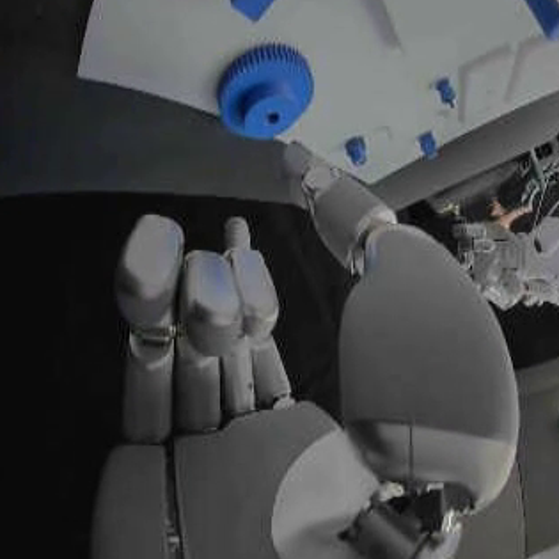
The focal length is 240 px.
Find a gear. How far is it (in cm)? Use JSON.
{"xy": [268, 89], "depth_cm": 11.9}
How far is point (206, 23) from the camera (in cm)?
8.6
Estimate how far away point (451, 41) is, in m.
0.12
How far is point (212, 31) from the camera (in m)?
0.09
